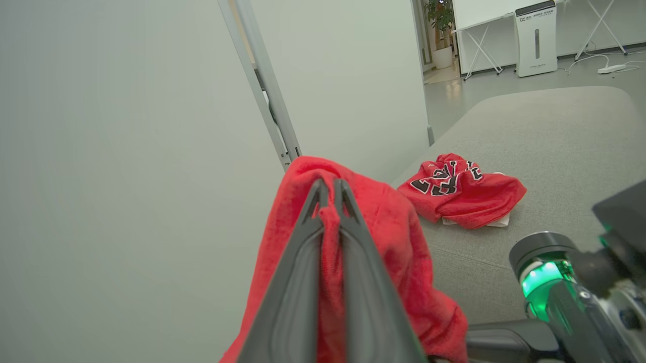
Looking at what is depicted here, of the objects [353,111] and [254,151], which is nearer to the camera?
[254,151]

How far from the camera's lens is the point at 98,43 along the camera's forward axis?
39.8 cm

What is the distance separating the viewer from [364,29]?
2.962 feet

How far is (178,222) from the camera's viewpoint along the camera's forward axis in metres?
0.511

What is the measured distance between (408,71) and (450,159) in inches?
31.15

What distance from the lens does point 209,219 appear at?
557 millimetres

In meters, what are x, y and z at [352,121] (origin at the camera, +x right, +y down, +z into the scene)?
(0.101, -0.190, 0.886)

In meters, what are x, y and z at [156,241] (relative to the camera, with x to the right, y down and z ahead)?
(-0.333, 0.134, 0.483)

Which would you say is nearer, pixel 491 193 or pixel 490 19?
pixel 491 193

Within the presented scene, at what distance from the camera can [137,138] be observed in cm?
45.2

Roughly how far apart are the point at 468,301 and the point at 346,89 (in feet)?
2.296

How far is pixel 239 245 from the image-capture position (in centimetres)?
61.3

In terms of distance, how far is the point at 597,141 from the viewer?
0.503 metres

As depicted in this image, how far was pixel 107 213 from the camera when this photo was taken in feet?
1.396

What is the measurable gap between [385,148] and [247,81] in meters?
0.646

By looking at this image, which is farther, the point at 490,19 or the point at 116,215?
the point at 490,19

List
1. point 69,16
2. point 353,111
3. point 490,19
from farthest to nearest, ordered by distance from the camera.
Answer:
point 490,19, point 353,111, point 69,16

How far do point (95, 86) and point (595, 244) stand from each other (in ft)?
2.638

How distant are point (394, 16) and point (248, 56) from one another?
0.751 metres

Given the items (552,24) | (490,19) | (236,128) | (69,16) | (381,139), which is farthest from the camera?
(490,19)

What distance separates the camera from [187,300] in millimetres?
529

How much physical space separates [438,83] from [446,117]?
1.710m

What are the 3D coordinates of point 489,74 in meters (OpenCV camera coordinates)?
(2.090, -1.263, 3.074)
